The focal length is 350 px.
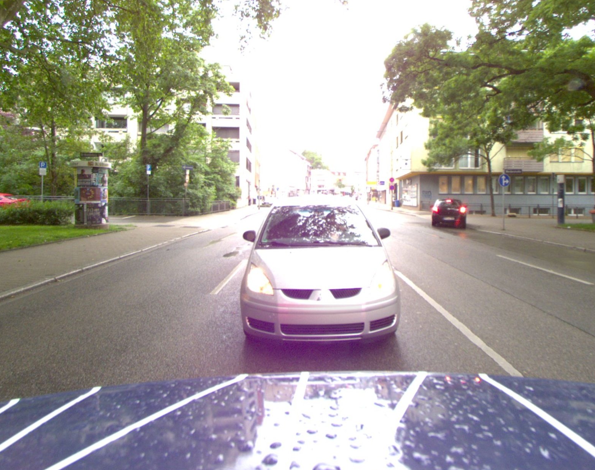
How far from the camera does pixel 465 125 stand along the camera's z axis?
20098mm

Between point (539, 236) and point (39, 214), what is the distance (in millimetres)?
22426

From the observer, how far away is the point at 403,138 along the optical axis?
39.0 metres

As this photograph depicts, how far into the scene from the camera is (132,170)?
2740 centimetres

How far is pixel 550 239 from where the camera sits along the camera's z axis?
12903 mm

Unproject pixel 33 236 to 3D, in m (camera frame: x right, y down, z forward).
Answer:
(-8.78, 0.00, 11.87)

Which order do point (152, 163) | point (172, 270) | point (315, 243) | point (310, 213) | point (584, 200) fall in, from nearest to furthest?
point (310, 213) → point (315, 243) → point (172, 270) → point (152, 163) → point (584, 200)

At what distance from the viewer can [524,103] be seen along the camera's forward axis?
19194 millimetres

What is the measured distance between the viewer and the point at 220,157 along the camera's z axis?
3387 cm

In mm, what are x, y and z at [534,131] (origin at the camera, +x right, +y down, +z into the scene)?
(22607, -9948, 31695)

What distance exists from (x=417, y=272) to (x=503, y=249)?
5362 mm

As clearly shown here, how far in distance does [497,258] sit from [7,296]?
10685mm

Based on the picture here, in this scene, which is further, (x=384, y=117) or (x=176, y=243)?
(x=384, y=117)

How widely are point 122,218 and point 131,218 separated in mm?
481

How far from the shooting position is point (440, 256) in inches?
369

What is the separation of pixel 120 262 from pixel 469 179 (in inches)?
1319

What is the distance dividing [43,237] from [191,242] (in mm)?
4825

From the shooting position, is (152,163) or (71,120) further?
(152,163)

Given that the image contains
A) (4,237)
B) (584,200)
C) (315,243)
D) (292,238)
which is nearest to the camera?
(292,238)

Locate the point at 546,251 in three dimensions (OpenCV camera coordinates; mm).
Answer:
(7735, 483, 10691)

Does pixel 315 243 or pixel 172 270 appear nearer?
pixel 315 243

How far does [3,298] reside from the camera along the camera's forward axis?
6043 mm

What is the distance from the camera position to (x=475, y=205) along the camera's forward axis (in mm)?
34139
